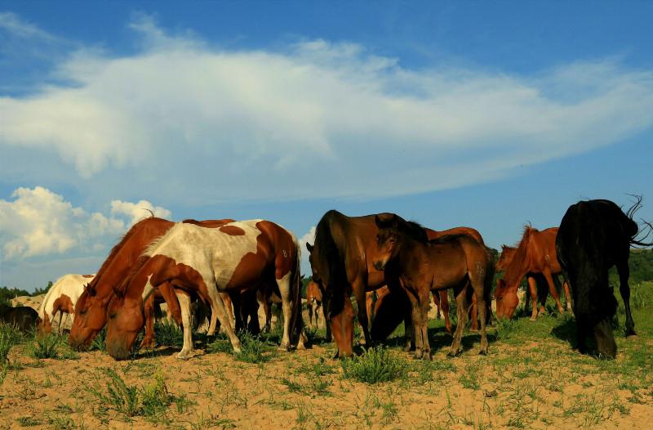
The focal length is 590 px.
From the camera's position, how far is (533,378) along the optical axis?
7.91 meters

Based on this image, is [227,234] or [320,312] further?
[320,312]

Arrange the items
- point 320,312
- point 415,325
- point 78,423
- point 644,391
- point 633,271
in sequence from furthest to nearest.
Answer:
point 633,271 → point 320,312 → point 415,325 → point 644,391 → point 78,423

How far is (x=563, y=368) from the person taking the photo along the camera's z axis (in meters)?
8.62

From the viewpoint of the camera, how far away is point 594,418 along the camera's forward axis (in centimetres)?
636

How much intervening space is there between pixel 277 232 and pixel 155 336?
308 centimetres

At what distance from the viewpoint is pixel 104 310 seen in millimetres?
10227

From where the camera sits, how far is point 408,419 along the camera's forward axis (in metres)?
6.27

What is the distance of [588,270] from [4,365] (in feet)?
28.6

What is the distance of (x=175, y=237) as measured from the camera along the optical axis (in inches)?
392

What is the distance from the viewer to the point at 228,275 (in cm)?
1016

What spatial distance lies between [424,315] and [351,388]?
8.01ft

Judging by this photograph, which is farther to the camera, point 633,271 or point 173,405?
point 633,271

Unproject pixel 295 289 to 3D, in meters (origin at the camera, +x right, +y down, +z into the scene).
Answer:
(-0.60, 1.42, 11.31)

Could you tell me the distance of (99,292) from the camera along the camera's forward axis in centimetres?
1033

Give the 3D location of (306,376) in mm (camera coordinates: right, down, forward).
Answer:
(-264, 2127, 7824)

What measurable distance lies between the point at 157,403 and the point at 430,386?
3.26 metres

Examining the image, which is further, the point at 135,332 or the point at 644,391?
the point at 135,332

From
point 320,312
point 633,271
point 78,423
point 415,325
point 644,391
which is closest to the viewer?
point 78,423

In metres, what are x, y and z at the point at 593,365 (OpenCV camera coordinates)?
(3.97, 2.23, 8.83)

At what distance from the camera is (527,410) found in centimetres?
656

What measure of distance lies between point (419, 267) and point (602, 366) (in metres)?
2.98

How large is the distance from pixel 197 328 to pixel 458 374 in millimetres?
9083
